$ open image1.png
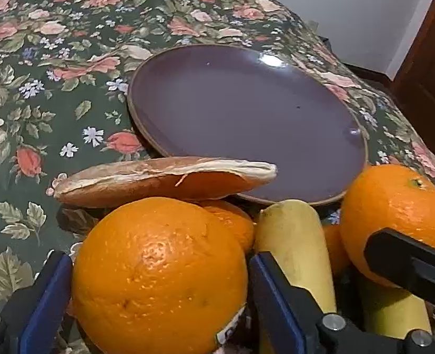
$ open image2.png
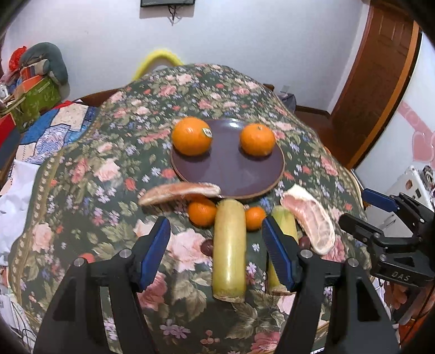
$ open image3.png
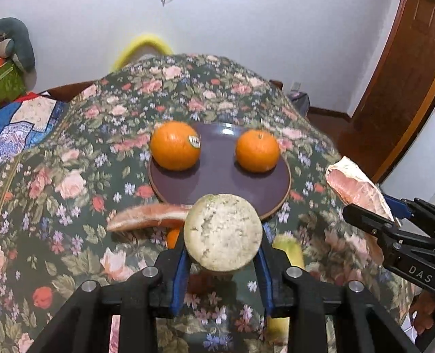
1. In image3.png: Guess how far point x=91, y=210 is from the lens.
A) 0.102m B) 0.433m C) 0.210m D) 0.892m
C) 0.210m
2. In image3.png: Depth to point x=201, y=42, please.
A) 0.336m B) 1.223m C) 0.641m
B) 1.223m
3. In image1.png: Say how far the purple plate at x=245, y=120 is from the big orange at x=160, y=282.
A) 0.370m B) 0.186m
B) 0.186m
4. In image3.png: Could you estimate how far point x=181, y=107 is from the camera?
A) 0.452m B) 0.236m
A) 0.452m
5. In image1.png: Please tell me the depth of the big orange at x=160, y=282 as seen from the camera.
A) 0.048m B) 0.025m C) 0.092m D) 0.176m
C) 0.092m
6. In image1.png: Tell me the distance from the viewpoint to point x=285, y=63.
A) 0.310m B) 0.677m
A) 0.310m
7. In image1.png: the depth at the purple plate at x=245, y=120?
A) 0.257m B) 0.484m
A) 0.257m
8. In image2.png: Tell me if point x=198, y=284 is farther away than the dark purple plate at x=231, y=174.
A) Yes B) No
B) No
